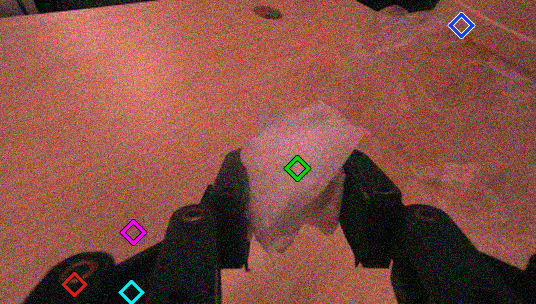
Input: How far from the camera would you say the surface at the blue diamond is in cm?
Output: 19.0
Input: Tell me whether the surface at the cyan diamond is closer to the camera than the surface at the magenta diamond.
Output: yes
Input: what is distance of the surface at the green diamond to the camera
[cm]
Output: 8.4
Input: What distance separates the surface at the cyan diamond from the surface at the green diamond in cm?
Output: 5.2
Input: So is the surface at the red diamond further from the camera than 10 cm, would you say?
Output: no
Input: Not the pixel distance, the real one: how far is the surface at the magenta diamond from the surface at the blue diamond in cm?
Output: 26.5
